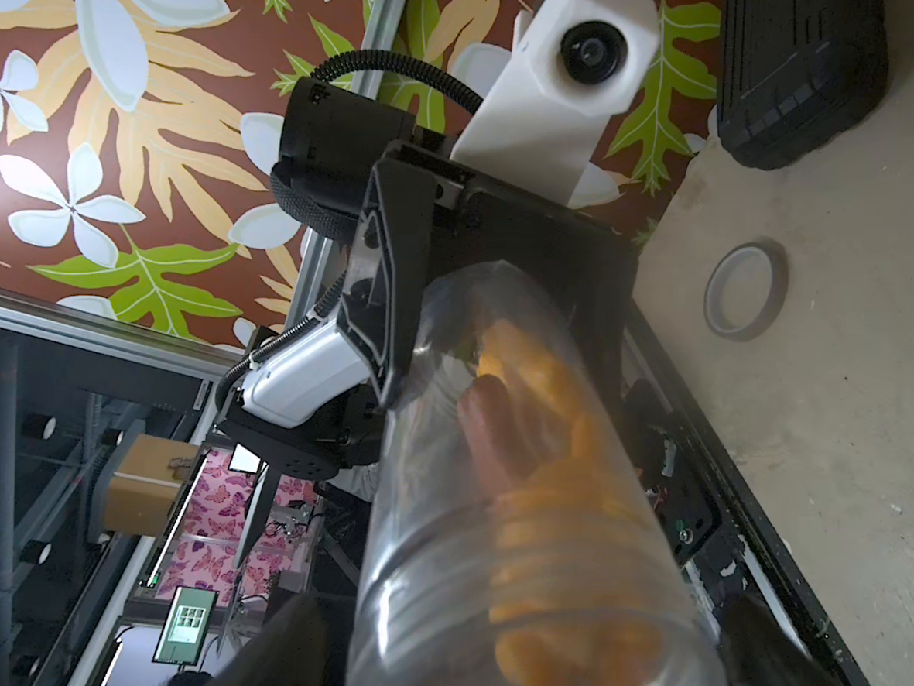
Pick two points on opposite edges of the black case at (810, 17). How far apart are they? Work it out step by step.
Actual span ~ 16.0 cm
Endpoints: (723, 17), (883, 17)
Apparent span = 883 - 723 = 160 px
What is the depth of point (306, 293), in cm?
70.7
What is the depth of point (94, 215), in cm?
63.2
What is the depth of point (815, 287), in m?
0.449
